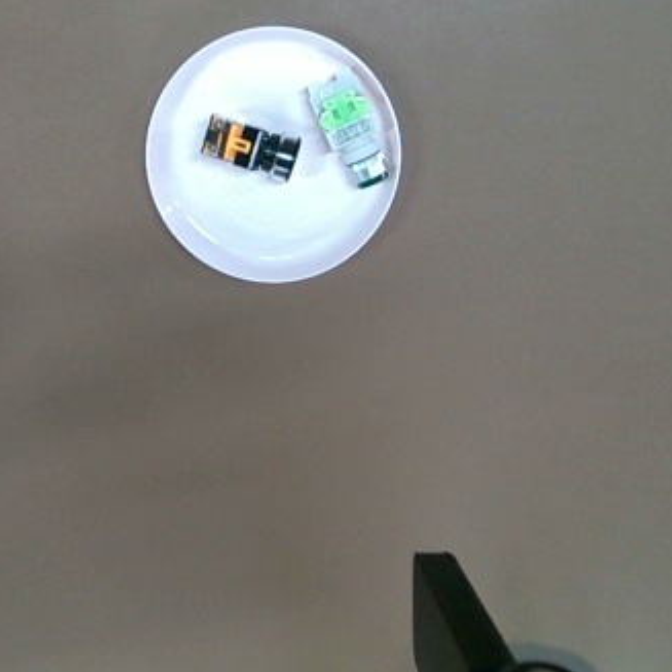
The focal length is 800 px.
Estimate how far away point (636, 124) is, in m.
0.564
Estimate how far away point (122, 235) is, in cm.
61.6
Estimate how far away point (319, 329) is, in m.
0.621
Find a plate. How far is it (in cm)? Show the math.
Position in the image: (268, 247)
Edges: (144, 155), (401, 155)
Apparent size = 401 - 144 = 257 px
Real size: about 18.5 cm
Depth = focal length * real size / apparent size = 800 * 18.5 / 257 = 57.6 cm
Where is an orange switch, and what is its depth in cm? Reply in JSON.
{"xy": [251, 148], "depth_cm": 55.6}
